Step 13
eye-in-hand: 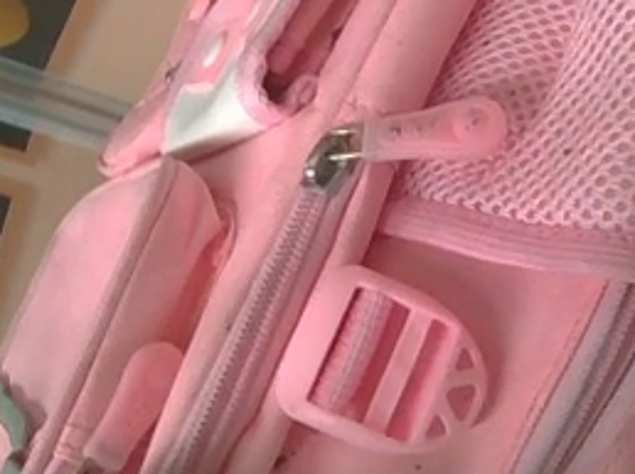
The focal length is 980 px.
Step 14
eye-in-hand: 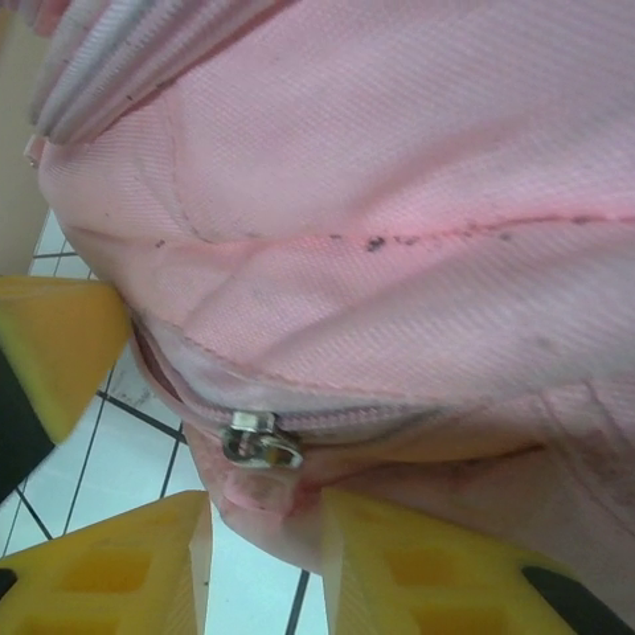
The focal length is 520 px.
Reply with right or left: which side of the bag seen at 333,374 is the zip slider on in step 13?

right

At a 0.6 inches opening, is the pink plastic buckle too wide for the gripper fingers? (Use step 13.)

yes

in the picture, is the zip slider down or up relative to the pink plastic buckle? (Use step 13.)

up

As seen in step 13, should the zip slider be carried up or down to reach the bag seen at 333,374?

down

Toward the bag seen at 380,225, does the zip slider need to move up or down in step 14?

up

